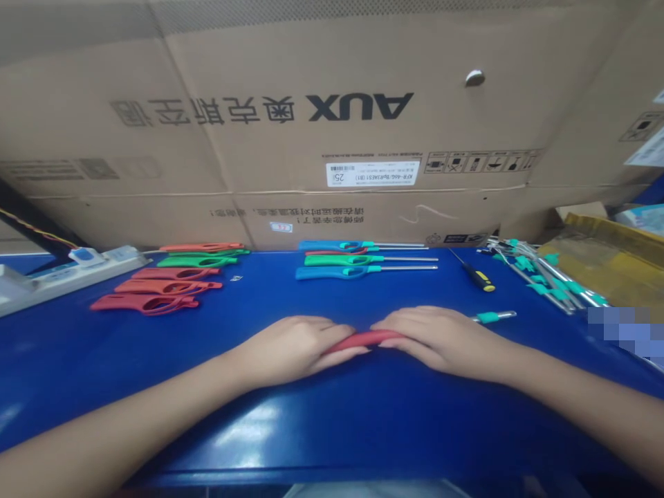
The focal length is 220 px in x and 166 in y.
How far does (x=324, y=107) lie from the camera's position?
0.284m

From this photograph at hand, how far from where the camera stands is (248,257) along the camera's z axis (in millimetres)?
470

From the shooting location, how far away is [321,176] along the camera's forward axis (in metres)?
0.360

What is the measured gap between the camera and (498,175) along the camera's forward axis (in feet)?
1.153

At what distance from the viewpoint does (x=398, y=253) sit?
0.469m

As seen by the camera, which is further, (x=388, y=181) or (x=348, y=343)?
(x=388, y=181)

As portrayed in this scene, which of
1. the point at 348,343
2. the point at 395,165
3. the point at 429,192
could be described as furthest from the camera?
the point at 429,192

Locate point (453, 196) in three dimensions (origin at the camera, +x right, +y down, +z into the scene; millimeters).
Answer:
(213, -121, 382)

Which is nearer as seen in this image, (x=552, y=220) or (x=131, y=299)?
(x=131, y=299)

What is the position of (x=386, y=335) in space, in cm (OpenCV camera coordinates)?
(5.9, 12.3, 23.7)

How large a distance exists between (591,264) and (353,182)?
1.436ft

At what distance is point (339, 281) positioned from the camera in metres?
0.399

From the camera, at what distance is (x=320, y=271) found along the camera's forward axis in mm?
406

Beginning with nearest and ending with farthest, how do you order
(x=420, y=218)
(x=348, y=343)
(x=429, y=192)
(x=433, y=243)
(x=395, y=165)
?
(x=348, y=343), (x=395, y=165), (x=429, y=192), (x=420, y=218), (x=433, y=243)

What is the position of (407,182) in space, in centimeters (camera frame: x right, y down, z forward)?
(12.5, -14.5, 36.1)

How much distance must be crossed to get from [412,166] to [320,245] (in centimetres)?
24.6

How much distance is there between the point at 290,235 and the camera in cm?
47.0

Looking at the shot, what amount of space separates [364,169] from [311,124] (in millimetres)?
107

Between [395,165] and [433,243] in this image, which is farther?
[433,243]

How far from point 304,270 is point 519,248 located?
0.432 metres

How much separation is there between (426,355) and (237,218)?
41.3cm

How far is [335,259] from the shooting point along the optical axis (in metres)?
0.440

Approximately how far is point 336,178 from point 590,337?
49.0 cm
